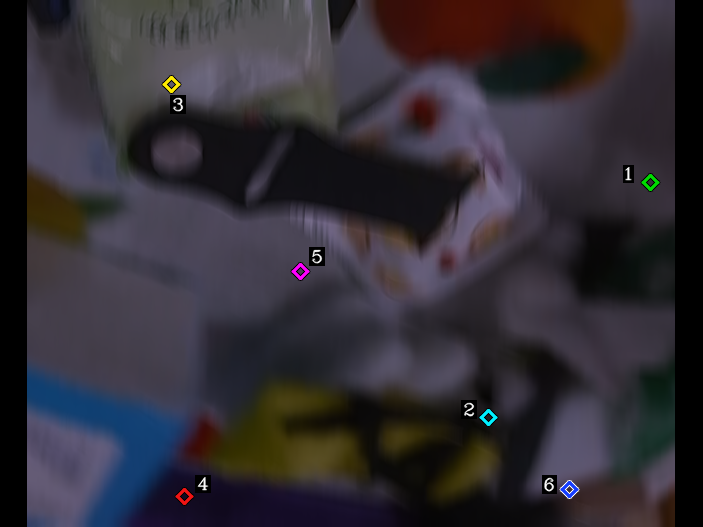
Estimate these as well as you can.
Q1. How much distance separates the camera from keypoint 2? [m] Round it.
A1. 0.21

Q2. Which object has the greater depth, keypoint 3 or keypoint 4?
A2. keypoint 4

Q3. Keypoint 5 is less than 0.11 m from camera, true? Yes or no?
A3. no

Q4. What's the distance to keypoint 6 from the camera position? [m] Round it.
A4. 0.25

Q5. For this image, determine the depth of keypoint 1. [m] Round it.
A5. 0.20

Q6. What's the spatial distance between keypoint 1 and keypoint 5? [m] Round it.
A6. 0.15

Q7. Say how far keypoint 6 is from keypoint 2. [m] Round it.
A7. 0.09

